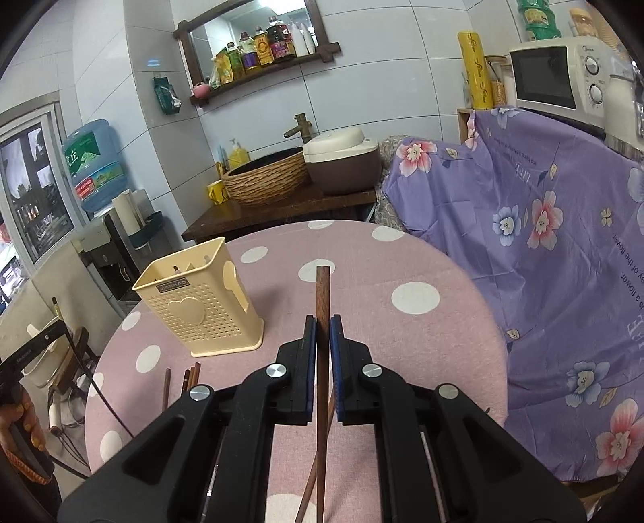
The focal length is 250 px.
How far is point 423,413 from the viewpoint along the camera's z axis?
5.7 cm

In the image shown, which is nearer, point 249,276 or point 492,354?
point 492,354

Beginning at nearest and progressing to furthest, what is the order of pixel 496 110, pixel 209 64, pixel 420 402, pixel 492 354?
pixel 420 402 → pixel 492 354 → pixel 496 110 → pixel 209 64

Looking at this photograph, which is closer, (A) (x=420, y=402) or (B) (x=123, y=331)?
(A) (x=420, y=402)

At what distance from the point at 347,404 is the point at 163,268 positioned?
14.20 inches

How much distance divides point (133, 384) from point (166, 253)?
0.847 metres

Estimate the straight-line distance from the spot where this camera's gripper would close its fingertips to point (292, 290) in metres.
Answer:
0.311

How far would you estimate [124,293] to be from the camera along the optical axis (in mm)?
924

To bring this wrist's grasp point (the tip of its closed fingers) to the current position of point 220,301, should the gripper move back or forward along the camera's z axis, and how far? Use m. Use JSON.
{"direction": "forward", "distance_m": 0.153}

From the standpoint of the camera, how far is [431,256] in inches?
16.06

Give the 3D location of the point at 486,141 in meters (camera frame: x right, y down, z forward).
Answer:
(0.621, -0.451, 0.707)

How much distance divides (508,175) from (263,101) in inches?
43.01

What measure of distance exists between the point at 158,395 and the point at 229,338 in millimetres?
168

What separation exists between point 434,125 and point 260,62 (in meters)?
0.856

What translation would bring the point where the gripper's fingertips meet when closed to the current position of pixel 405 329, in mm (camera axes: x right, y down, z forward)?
(108, 54, 174)

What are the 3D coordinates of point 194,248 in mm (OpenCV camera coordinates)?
(-177, -15, 312)

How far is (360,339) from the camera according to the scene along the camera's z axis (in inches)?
12.24

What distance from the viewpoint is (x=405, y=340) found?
290mm

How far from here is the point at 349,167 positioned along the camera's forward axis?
68.5cm

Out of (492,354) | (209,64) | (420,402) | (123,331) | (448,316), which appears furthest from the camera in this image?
(209,64)

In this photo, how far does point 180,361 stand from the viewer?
1.125ft

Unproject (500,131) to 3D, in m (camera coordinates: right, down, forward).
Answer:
(0.612, -0.440, 0.598)

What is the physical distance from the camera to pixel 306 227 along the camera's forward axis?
0.627 meters

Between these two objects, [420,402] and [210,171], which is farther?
[210,171]

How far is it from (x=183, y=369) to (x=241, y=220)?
0.618m

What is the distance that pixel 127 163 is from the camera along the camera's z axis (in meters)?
0.803

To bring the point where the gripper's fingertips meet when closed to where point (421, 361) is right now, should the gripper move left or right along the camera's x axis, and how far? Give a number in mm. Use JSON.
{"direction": "right", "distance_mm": 116}
